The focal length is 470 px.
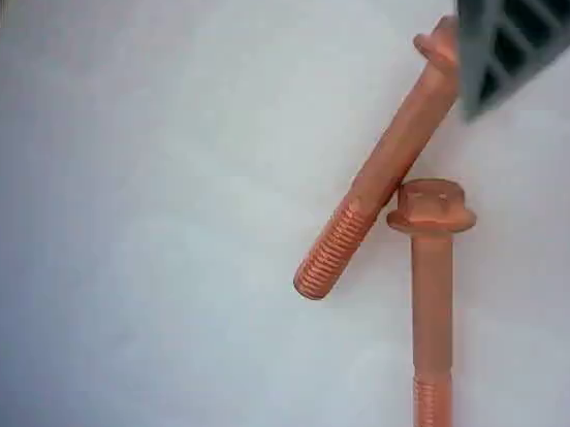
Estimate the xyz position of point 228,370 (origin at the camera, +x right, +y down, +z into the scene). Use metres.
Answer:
(-0.026, 0.072, 0.215)

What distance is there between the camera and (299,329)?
220 mm

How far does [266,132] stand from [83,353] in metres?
0.130

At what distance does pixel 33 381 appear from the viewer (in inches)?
8.31

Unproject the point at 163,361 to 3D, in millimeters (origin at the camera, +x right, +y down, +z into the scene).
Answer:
(-55, 67, 214)

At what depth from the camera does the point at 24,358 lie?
0.699 feet

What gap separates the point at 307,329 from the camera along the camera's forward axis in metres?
0.220

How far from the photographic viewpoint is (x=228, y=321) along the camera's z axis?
0.219m

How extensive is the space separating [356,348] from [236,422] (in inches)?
2.49

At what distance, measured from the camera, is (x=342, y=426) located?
0.211 metres

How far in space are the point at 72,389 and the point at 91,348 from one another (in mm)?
19

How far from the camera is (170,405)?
210 mm

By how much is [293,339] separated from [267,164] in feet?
0.272

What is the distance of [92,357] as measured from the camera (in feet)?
0.702
